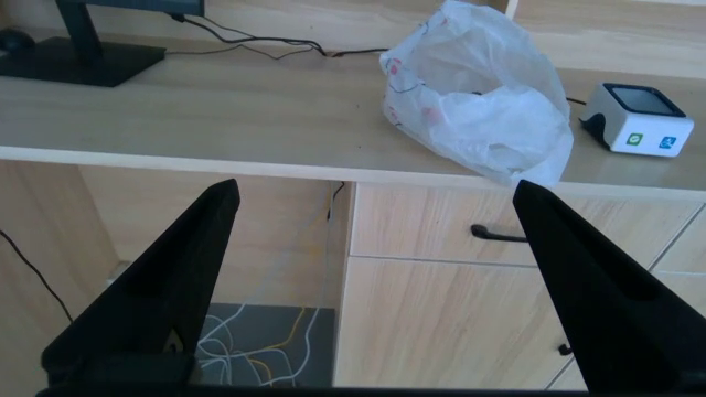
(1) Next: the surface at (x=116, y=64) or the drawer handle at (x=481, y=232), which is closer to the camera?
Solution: The drawer handle at (x=481, y=232).
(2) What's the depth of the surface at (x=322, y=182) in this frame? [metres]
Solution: 1.029 metres.
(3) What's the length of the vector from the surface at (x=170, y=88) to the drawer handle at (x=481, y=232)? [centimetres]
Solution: 52.6 centimetres.
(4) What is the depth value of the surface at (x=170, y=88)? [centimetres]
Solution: 58.2 centimetres.
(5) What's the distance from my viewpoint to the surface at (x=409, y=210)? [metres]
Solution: 0.479 metres.
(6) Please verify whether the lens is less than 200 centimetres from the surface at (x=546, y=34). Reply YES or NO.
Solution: YES.
